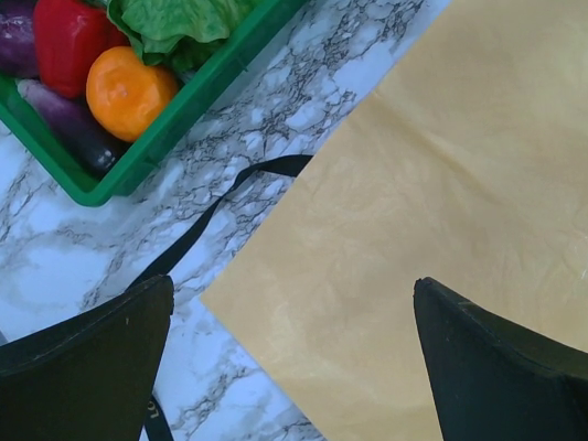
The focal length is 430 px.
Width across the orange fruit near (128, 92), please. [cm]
7.4 cm

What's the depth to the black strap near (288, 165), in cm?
40.6 cm

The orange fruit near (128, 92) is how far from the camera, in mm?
370 mm

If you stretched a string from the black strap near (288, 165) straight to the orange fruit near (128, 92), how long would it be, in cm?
15.3 cm

